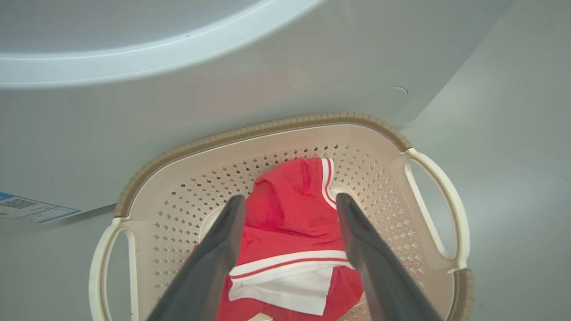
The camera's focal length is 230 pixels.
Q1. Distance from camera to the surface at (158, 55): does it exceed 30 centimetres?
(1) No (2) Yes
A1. 1

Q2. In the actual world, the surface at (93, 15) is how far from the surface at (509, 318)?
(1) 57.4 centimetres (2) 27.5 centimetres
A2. 1

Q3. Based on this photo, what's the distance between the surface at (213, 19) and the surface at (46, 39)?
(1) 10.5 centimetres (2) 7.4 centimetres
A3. 1

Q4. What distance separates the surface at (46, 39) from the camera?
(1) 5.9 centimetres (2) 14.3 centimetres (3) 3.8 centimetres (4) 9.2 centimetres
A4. 2

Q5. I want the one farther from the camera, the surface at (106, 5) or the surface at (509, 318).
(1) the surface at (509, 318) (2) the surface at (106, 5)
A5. 1

